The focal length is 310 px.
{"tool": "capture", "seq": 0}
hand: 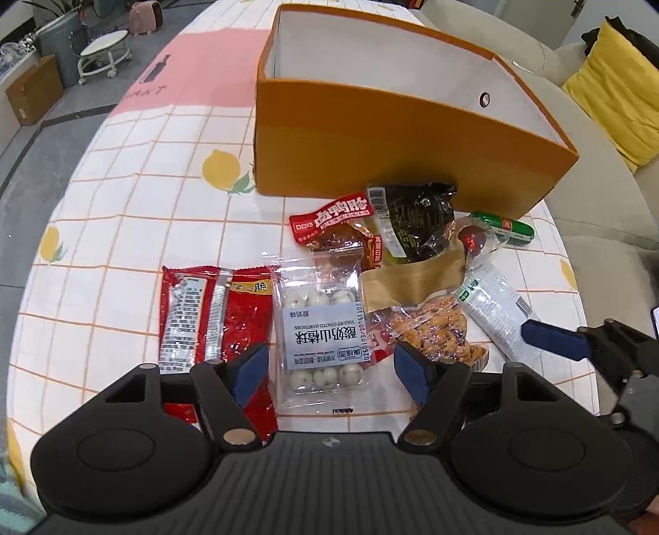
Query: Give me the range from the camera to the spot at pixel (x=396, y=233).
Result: 25.2 cm
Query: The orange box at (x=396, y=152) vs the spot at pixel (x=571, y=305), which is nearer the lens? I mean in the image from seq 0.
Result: The orange box at (x=396, y=152)
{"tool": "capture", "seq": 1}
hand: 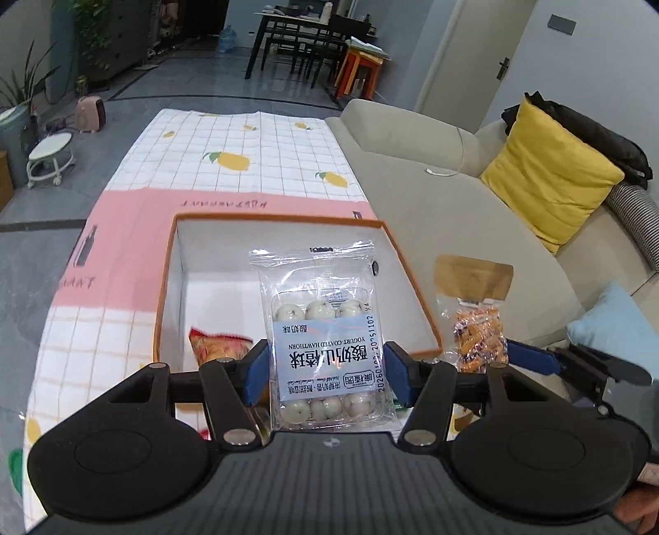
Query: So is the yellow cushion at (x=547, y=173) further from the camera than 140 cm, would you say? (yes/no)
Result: No
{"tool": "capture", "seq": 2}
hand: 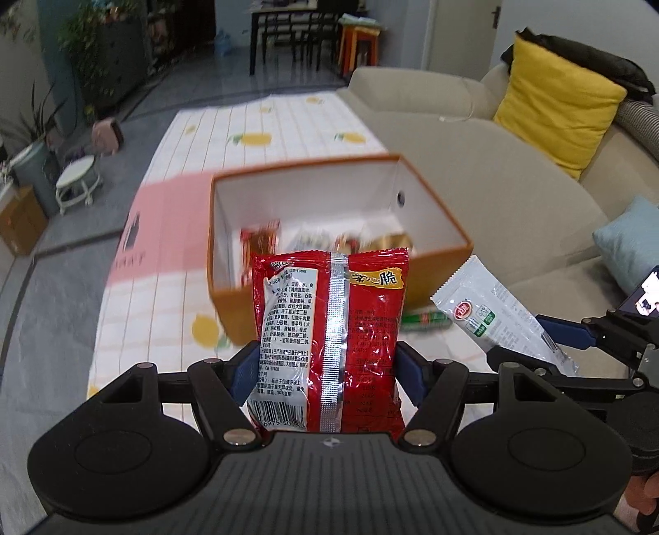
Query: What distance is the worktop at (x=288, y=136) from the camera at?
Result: 69.8 cm
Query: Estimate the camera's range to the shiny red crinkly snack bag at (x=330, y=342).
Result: 12.8 cm
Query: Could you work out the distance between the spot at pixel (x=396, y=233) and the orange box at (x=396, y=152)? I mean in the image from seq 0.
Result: 6.9 cm
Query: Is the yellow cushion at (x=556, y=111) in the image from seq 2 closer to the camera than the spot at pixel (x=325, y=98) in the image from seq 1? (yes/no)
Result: Yes
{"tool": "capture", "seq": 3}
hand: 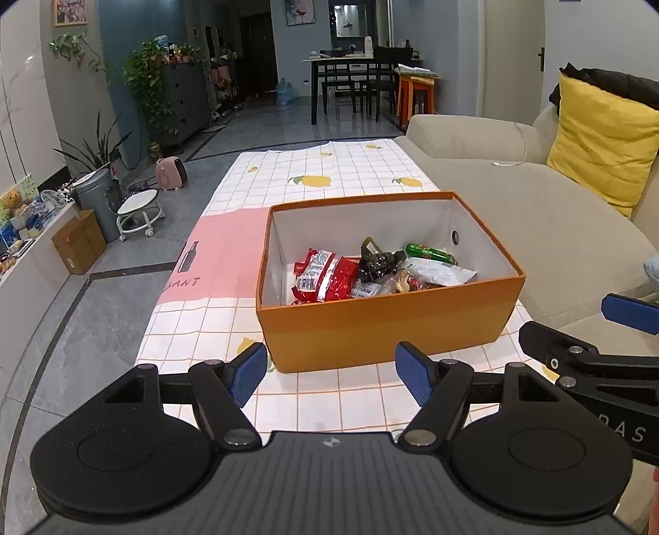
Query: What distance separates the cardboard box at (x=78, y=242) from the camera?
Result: 115.7 cm
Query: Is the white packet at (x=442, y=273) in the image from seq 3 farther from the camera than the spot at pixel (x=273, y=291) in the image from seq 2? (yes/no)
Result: Yes
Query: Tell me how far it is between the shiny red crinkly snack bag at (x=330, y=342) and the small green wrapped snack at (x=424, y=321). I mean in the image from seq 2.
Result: 26.1 cm
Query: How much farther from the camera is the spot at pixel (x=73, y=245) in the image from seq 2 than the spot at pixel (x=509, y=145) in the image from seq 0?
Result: 77.5 cm
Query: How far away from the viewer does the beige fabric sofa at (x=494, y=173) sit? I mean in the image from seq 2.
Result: 64.7 cm
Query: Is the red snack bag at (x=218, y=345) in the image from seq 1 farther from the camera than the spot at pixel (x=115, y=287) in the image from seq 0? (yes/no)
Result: Yes
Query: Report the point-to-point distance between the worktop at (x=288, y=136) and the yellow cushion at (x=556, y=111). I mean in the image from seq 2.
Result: 82.3 cm
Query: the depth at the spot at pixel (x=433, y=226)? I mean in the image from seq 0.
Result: 23.5 cm
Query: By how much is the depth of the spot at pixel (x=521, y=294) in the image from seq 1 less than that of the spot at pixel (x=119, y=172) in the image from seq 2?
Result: 73.0 cm
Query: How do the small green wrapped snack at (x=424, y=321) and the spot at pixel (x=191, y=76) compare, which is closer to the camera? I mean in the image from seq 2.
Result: The small green wrapped snack at (x=424, y=321)
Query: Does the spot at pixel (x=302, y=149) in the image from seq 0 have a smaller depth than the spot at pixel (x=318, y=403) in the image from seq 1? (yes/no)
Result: No
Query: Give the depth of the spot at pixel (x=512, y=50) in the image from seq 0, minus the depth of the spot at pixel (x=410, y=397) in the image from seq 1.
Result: 56.9 cm
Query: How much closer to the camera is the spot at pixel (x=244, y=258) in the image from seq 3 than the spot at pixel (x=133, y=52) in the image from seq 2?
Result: 161.1 cm
